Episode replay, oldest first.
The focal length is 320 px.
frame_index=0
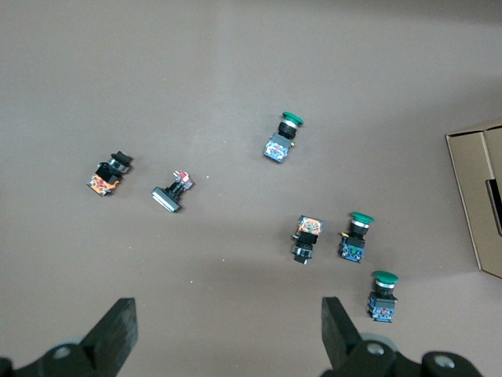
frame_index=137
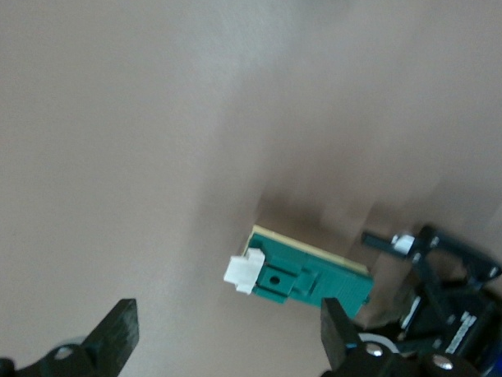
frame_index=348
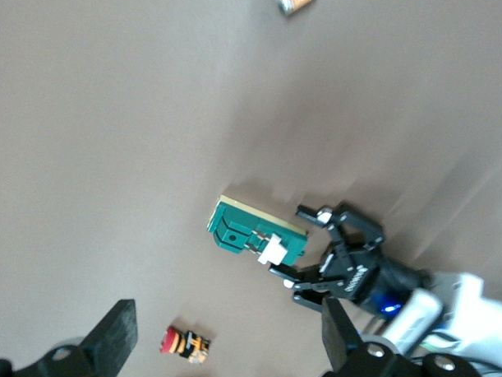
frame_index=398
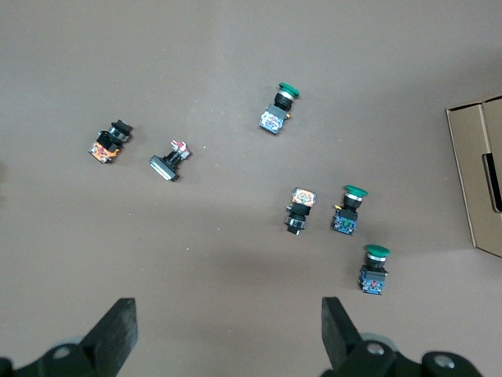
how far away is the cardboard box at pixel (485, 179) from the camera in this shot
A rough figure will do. 18 inches.
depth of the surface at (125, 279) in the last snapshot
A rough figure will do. 23 inches.
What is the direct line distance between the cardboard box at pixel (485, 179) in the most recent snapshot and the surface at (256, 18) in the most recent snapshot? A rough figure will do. 17 inches.
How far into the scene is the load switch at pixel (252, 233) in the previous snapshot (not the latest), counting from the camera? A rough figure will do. 15 inches.
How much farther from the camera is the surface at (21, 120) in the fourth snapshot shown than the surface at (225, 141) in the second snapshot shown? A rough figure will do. 11 inches.
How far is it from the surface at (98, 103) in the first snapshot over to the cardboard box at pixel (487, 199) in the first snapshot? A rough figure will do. 25 inches.
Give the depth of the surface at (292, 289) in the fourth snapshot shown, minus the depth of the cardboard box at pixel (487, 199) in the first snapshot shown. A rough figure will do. 4 inches.
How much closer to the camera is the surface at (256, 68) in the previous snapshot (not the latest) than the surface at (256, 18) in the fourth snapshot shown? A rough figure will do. 8 inches.
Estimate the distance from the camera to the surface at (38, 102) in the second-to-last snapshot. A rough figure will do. 14 inches.
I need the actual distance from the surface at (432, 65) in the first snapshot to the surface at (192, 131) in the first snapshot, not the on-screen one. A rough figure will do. 16 inches.
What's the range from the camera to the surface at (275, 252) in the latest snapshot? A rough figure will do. 22 inches.
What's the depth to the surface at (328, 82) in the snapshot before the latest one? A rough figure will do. 13 inches.
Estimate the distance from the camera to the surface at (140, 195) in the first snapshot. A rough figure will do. 21 inches.
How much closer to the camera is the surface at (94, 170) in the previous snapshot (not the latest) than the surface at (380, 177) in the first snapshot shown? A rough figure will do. 6 inches.
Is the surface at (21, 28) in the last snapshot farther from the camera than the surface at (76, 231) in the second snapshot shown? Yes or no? Yes.
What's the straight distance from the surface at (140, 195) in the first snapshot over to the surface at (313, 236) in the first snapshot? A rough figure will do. 12 inches.
